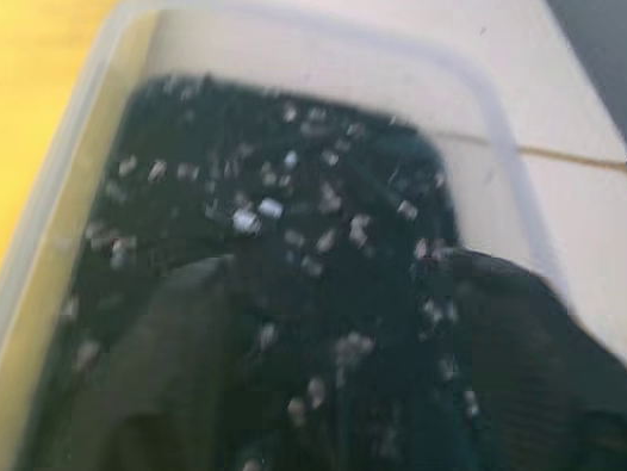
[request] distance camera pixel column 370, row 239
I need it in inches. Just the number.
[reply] 5.8
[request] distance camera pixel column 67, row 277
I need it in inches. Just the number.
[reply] 4.6
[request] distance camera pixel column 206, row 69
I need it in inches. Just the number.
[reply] 7.4
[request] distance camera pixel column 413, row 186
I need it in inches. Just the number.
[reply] 6.4
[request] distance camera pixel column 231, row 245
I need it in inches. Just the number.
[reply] 5.2
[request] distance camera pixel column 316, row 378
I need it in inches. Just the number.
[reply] 4.7
